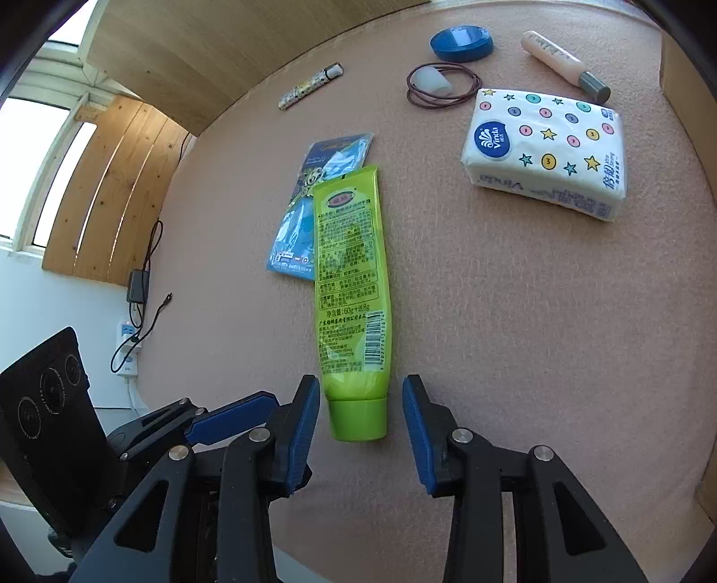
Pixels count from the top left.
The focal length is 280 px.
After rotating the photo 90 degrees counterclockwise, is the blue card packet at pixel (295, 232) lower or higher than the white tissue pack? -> Lower
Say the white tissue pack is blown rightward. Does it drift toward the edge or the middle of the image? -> The edge
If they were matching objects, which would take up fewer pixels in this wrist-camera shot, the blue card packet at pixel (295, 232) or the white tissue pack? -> The blue card packet
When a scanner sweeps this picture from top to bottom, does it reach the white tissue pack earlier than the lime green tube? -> Yes
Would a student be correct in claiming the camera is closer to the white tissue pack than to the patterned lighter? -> Yes
